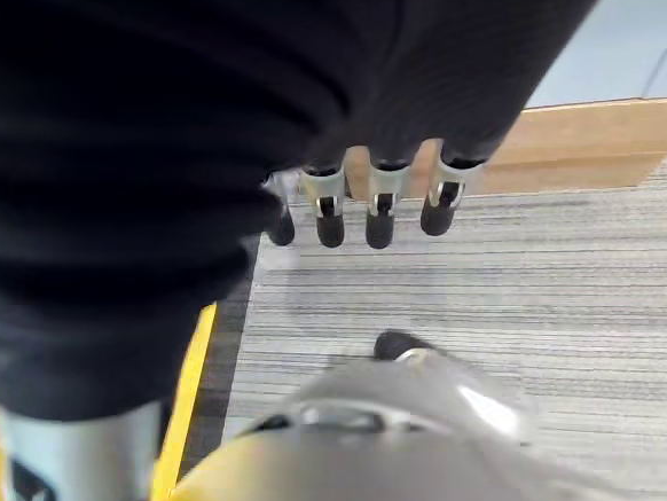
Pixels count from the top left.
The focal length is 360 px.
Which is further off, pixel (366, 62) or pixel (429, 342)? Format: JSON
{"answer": "pixel (429, 342)"}
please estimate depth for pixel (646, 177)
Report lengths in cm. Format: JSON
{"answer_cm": 58.0}
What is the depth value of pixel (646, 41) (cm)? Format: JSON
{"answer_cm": 38.5}
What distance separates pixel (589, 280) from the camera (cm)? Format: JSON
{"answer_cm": 55.9}
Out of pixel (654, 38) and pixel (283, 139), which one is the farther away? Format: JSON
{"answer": "pixel (654, 38)"}
